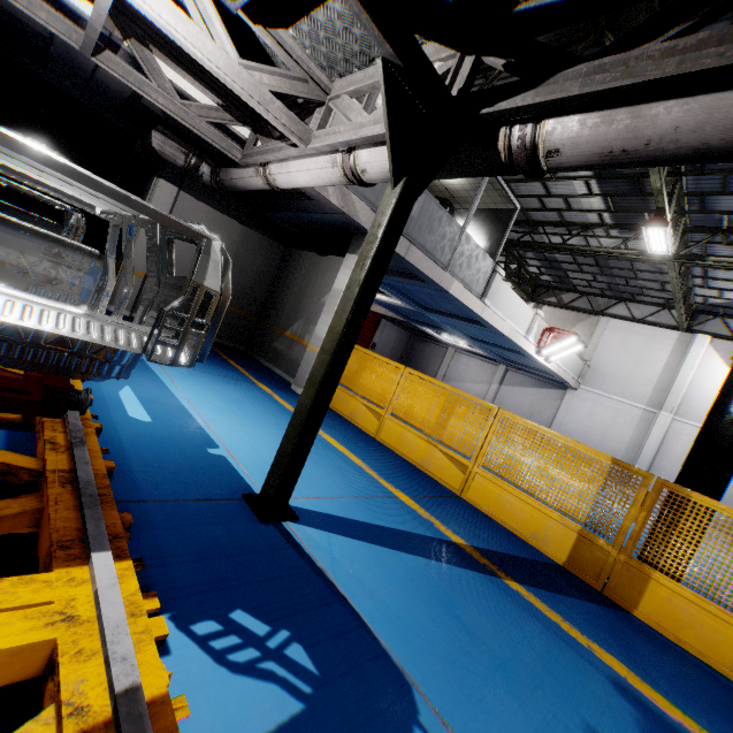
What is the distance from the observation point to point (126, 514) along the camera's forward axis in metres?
2.22

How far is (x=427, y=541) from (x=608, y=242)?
51.9ft

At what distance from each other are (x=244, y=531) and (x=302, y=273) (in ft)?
27.0

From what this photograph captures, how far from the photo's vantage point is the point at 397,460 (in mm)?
6182

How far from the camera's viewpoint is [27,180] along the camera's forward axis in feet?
11.5

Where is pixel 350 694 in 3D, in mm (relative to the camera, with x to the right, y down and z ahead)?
(-77, 1575, 1772)

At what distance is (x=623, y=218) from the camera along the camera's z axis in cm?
1285

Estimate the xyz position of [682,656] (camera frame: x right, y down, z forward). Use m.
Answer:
(3.07, 2.81, 3.57)

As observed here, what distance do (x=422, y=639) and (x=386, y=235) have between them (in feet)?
9.19

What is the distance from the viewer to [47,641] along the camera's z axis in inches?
49.8

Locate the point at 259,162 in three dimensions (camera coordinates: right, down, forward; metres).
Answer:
(-1.54, -2.94, 5.31)

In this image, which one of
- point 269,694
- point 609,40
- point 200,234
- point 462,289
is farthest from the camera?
point 462,289

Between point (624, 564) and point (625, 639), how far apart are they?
0.99 m

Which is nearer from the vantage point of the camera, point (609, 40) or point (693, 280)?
point (609, 40)

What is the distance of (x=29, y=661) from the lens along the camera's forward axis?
1247 mm

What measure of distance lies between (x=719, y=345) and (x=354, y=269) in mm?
20740

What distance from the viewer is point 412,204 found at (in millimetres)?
2927

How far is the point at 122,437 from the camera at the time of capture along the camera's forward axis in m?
3.22

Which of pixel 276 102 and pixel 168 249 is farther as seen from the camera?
pixel 276 102

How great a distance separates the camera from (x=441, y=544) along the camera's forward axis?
3762 mm

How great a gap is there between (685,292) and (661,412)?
5.52 metres

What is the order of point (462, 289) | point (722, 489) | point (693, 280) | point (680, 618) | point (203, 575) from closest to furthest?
point (203, 575) → point (680, 618) → point (722, 489) → point (462, 289) → point (693, 280)

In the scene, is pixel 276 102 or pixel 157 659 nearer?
pixel 157 659
